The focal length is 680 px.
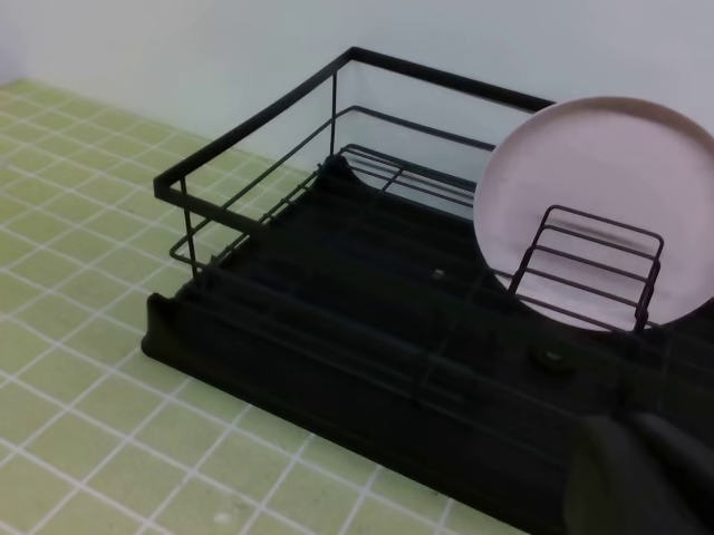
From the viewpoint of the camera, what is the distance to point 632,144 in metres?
0.51

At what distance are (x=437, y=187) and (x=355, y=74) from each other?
0.14 metres

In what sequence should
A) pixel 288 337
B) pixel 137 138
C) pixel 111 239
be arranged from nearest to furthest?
1. pixel 288 337
2. pixel 111 239
3. pixel 137 138

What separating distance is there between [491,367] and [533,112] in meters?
0.24

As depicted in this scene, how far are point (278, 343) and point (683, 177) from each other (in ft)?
1.07

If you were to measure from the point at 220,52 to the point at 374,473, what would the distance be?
0.47 metres

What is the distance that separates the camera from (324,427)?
463mm

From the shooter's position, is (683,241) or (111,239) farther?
(111,239)

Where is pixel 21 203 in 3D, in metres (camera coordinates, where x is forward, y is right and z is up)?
(0.642, -0.303, 0.079)

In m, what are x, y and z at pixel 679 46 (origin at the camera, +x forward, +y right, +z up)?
(0.522, 0.256, 0.185)

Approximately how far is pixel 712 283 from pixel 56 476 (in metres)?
0.48

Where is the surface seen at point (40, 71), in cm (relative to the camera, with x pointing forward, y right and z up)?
(83.0, -36.9, 26.2)

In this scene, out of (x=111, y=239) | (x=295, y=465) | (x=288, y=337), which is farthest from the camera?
(x=111, y=239)

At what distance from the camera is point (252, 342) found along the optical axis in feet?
1.68

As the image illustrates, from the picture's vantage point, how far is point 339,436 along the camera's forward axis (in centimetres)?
46.0

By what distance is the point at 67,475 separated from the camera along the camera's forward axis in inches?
16.72

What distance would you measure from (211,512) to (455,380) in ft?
0.65

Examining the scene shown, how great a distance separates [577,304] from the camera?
557 mm

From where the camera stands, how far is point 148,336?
50.8cm

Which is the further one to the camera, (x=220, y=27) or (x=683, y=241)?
(x=220, y=27)

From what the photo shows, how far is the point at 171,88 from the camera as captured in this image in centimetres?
76.5

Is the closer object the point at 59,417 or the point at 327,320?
the point at 59,417

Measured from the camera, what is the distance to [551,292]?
564mm
